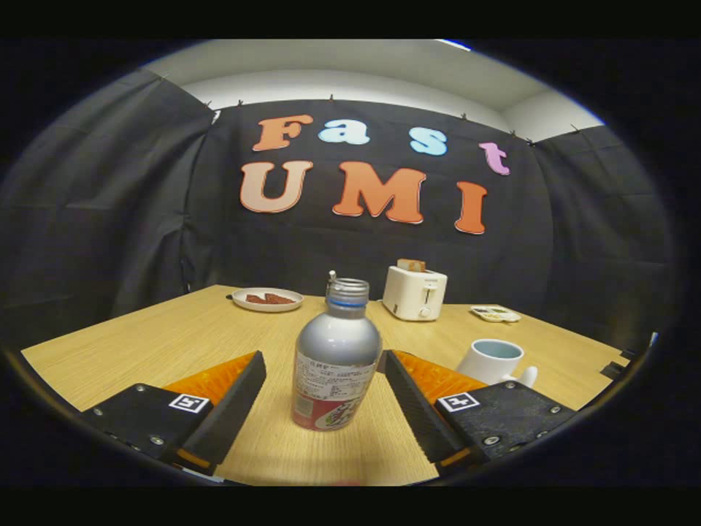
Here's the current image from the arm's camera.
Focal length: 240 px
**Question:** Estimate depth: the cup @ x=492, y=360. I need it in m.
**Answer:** 0.213m

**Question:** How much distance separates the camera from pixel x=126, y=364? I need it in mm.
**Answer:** 184mm

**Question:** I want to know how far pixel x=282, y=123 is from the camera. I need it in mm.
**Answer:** 924mm

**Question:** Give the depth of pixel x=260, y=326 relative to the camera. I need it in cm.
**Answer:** 46.6cm

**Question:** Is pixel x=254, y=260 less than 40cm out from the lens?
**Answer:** nope

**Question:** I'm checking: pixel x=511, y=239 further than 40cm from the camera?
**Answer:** yep

